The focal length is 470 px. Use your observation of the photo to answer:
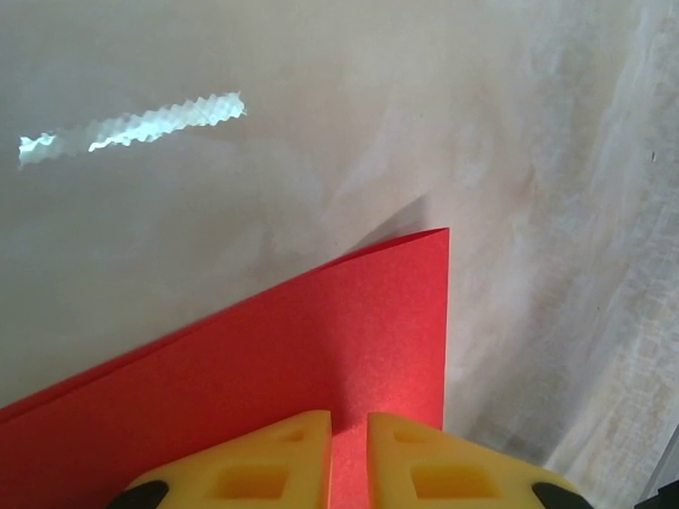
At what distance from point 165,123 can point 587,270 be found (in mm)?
167

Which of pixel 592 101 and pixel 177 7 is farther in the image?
pixel 592 101

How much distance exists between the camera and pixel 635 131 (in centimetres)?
17.8

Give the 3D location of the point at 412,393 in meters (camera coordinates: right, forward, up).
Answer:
(0.018, 0.113, -0.033)

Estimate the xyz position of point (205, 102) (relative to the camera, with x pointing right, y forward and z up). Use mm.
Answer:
(-18, 62, 20)

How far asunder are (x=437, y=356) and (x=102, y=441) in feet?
0.25

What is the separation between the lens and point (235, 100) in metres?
0.07

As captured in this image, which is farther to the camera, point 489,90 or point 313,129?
point 489,90

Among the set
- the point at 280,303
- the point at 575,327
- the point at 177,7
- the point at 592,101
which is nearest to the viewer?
the point at 177,7

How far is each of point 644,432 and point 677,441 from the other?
0.21 metres

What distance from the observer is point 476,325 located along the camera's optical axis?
12.7 centimetres

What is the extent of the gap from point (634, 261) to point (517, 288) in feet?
0.39

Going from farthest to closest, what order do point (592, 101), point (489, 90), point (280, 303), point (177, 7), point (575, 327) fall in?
point (575, 327) → point (592, 101) → point (489, 90) → point (280, 303) → point (177, 7)

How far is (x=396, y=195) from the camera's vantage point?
92mm

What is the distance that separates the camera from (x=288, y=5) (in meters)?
0.07

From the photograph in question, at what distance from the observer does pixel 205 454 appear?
71 millimetres

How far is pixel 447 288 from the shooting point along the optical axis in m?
0.11

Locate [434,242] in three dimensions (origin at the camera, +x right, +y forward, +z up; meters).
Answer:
(0.020, 0.101, 0.003)

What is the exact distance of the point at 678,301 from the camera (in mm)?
317

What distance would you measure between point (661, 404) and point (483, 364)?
1.085ft

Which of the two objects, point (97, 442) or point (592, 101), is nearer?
point (97, 442)

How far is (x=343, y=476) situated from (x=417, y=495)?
0.04 m

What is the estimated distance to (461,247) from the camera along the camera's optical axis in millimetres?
113
